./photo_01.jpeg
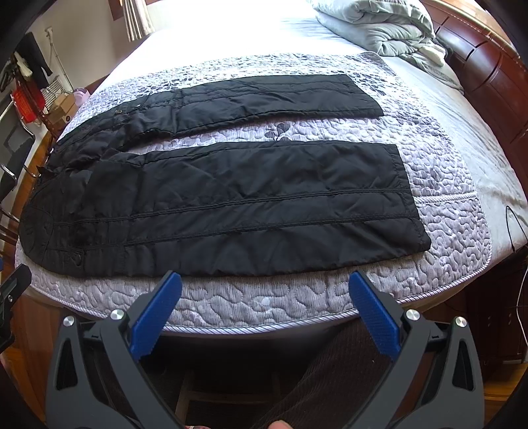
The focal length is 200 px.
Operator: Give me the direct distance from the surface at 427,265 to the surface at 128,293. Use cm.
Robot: The distance of the surface at 427,265 from the surface at 128,293 is about 45.7 cm.
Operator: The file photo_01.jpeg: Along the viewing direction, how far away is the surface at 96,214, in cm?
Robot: Looking through the camera, the surface at 96,214 is about 23.5 cm away.
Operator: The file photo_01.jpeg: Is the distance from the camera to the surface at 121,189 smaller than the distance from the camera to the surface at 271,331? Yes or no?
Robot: No.
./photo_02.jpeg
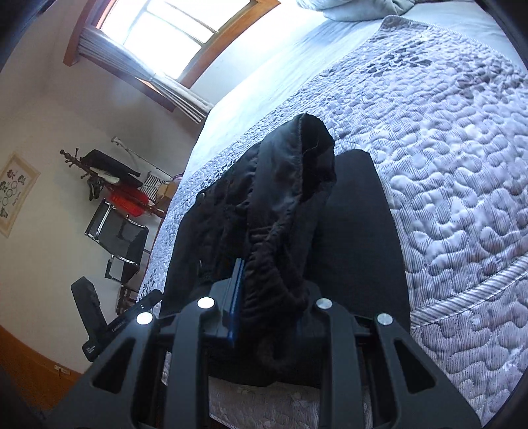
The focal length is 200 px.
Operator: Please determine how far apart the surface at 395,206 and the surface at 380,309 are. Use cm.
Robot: A string stretched from the surface at 395,206 to the surface at 380,309 would measure 10.8 cm.
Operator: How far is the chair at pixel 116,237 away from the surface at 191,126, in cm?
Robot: The straight-line distance between the chair at pixel 116,237 and the surface at 191,126 is 158.1 cm.
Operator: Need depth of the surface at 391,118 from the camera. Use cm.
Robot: The surface at 391,118 appears at a camera distance of 22.1 cm.
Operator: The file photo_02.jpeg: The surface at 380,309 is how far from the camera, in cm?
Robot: From where the picture was taken, the surface at 380,309 is about 12.3 cm away.
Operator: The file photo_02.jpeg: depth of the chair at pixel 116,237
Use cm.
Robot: The estimated depth of the chair at pixel 116,237 from the camera is 168.0 cm.
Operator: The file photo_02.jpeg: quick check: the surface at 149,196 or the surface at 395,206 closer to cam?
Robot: Weighing the surface at 149,196 against the surface at 395,206 for camera distance, the nearer is the surface at 395,206.
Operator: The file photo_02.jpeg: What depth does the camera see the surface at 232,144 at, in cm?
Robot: The surface at 232,144 is at a depth of 71.5 cm.
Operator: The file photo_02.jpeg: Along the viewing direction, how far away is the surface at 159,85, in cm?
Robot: In camera coordinates, the surface at 159,85 has a depth of 160.0 cm.
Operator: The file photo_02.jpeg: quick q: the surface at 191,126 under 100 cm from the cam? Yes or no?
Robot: No.
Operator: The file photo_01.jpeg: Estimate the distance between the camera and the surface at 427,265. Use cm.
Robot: The camera sees the surface at 427,265 at a depth of 23.9 cm.
